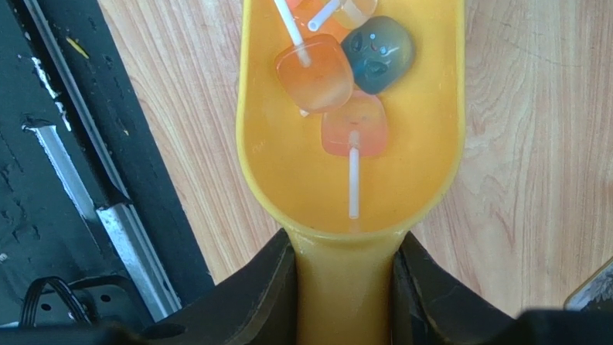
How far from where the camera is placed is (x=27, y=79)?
25.8 cm

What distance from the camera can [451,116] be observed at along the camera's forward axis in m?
0.115

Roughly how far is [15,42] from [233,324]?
0.232 meters

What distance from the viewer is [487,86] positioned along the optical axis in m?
0.246

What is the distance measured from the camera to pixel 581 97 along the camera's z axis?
0.805 ft

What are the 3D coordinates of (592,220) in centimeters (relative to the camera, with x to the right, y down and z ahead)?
(17.0, 2.8, 28.2)

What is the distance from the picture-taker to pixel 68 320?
0.335m

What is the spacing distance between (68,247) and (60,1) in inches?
5.62

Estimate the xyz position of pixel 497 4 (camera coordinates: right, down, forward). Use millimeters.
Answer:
(90, -78, 226)

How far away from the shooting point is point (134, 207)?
317 mm

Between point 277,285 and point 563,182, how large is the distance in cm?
23.2

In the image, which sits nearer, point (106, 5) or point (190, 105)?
point (106, 5)

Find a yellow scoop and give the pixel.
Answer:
(411, 141)

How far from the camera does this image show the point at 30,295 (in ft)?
1.071

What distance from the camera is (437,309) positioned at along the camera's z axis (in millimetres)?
81

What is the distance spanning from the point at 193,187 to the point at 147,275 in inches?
3.06

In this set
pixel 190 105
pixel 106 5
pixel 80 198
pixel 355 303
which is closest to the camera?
pixel 355 303

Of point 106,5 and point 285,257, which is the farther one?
point 106,5
